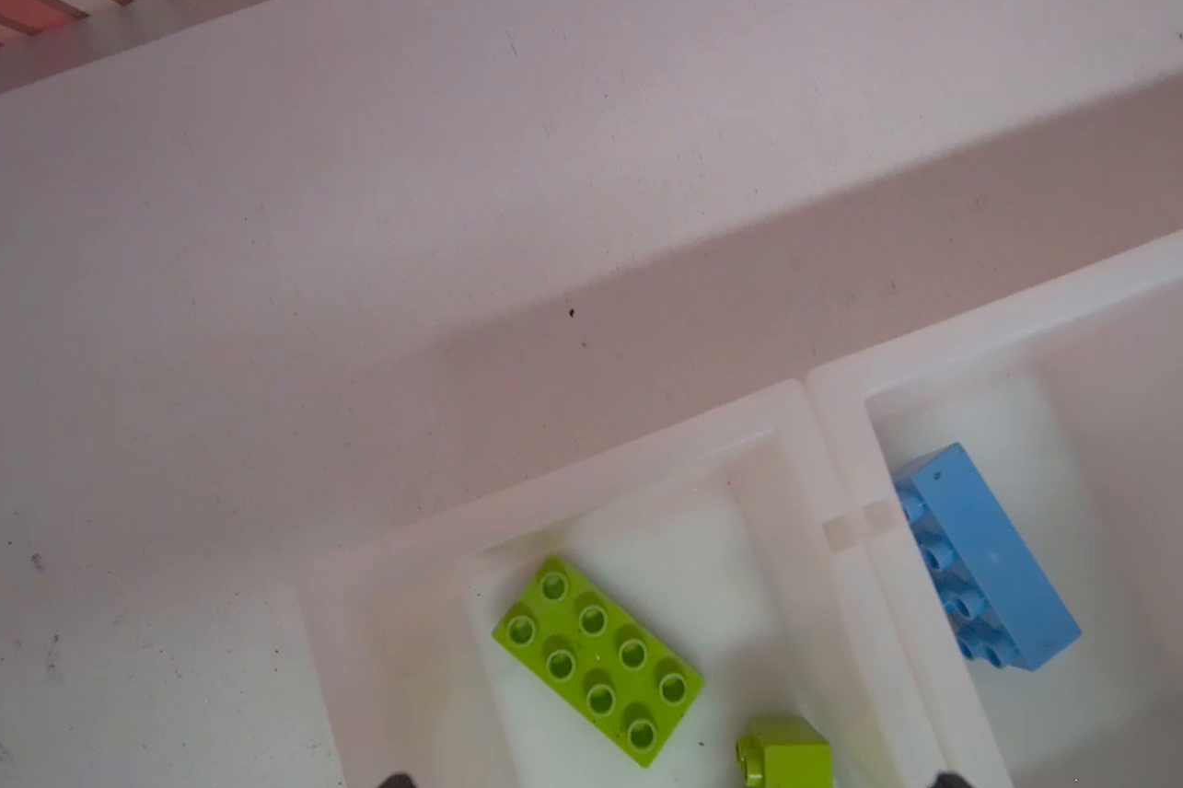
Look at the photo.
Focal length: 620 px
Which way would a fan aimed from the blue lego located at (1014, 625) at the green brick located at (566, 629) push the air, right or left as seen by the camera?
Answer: left
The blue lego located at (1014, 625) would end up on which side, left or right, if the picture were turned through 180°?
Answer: left
